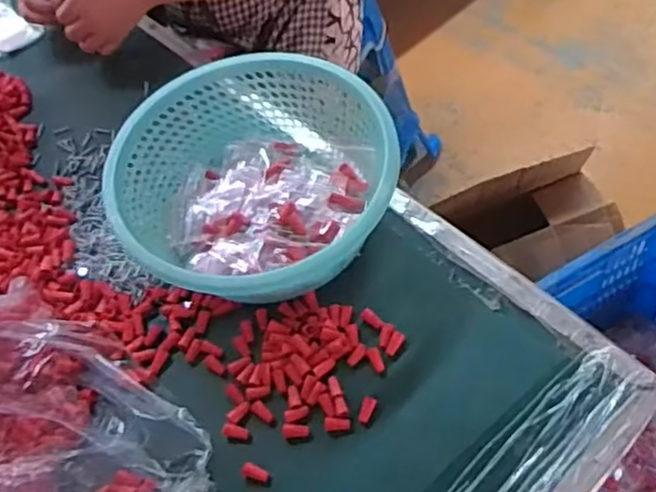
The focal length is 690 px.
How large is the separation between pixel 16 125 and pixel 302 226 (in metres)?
0.441

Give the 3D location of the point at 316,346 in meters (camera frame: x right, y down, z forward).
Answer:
(-0.009, 0.096, 0.653)

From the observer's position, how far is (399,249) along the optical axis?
2.293 feet

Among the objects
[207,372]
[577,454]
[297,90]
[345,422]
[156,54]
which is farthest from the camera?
[156,54]

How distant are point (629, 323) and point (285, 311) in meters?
0.923

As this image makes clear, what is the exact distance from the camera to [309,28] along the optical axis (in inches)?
43.58

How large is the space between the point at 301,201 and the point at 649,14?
1.549 metres

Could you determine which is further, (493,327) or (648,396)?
(493,327)

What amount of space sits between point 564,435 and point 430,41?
59.76 inches

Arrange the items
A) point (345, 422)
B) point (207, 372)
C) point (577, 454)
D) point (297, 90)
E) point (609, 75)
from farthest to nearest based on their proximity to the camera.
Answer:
point (609, 75)
point (297, 90)
point (207, 372)
point (345, 422)
point (577, 454)

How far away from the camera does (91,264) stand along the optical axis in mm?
759

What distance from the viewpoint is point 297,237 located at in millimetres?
684

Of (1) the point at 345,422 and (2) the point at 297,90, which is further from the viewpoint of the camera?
(2) the point at 297,90

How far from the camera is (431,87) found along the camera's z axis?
1.840 meters

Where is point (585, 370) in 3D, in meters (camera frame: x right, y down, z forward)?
(0.230, 0.112, 0.593)

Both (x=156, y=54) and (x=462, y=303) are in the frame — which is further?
(x=156, y=54)

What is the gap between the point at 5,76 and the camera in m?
0.966

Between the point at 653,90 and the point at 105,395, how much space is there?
1566 mm

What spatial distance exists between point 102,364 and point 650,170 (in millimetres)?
1381

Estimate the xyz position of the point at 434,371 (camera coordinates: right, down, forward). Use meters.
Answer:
(0.099, 0.117, 0.628)

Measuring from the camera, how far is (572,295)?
1135mm

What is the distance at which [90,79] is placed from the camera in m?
0.941

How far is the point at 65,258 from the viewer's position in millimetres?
769
